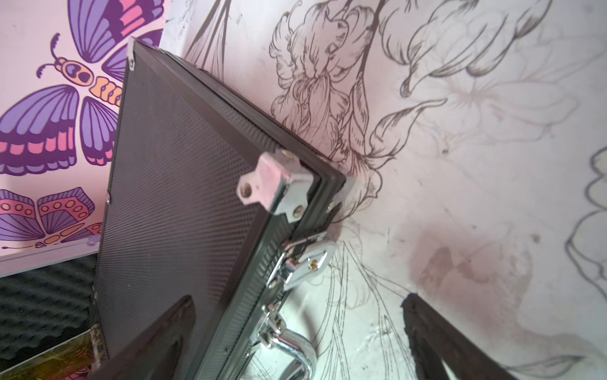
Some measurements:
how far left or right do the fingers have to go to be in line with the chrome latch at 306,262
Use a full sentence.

With respect to the gripper tips, the lateral displacement of the chrome latch at 306,262 is 4 mm right.

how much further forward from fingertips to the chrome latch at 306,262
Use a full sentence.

Projected onto the approach axis, the distance from the fingertips to the chrome latch at 306,262 comes to 19 mm.

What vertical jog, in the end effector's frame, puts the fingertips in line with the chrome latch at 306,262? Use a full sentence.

For the arm to point straight at the chrome latch at 306,262, its up/down shift in the gripper's own frame is 6 mm up.

